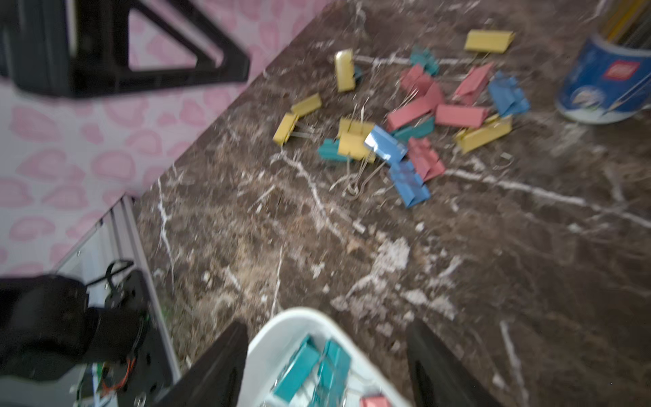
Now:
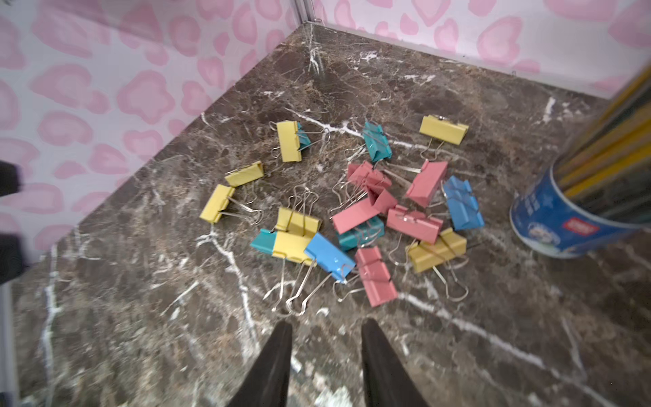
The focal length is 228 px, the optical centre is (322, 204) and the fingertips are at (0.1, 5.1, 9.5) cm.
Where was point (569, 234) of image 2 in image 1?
[612, 85]
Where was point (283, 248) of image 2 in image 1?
[346, 147]
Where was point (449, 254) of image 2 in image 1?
[495, 132]
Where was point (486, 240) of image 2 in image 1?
[530, 121]
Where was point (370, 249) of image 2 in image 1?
[421, 139]
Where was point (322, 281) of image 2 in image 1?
[378, 167]
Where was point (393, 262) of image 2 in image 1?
[442, 147]
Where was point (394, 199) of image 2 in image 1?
[442, 98]
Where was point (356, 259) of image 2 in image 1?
[409, 146]
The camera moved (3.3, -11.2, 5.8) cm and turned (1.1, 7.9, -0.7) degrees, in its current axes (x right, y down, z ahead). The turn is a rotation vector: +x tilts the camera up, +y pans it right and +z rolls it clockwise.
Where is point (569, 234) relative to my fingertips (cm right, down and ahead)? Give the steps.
Same point in image 1: (612, 85)
Lens distortion: small, but non-square pixels can throw off triangulation
Depth by eye: about 17.6 cm
Right of the camera = (x - centre x) * depth / focal length = (569 - 322) * 17.6 / 228 = 19.1 cm
Down from the camera = (y - centre y) * depth / focal length = (234 - 204) * 17.6 / 228 = 2.3 cm
From the fingertips = (right, down, depth) - fingertips = (19.1, 2.3, 17.6) - (0.1, 5.1, 9.5) = (19.0, -2.8, 8.1) cm
Between the fingers? no
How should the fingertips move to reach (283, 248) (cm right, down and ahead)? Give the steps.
Same point in image 1: (346, 147)
Lens distortion: small, but non-square pixels can throw off triangulation
Depth by eye: about 24.5 cm
Right of the camera: about -4.2 cm
Down from the camera: about 4.5 cm
From the fingertips = (right, down, depth) - fingertips = (-4.2, 4.5, 24.5) - (0.1, 5.1, 9.5) = (-4.3, -0.6, 15.0) cm
Between the fingers? no
